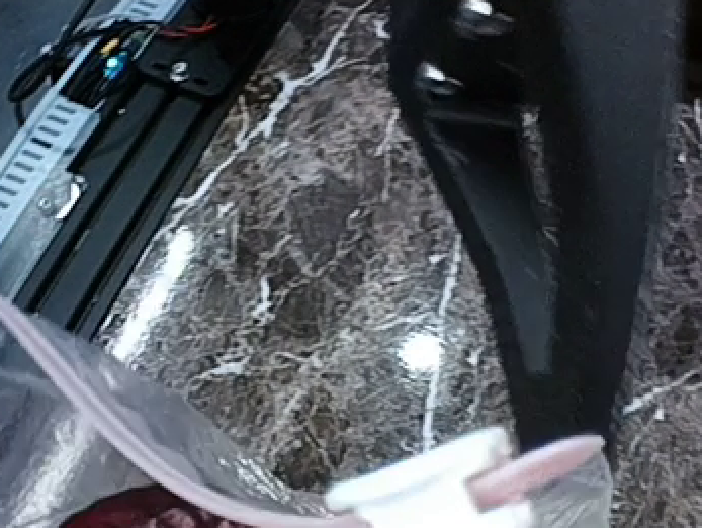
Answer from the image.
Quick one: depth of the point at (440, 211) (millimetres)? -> I'd say 474 mm.
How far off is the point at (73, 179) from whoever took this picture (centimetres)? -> The camera is 43.8 cm from the point at (73, 179).
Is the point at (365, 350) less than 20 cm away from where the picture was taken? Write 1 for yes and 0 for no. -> 0
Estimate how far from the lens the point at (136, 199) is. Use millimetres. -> It's roughly 441 mm from the lens.
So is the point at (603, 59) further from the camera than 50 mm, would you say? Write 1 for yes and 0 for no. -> 1
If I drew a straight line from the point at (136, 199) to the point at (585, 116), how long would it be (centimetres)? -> approx 40.6 cm
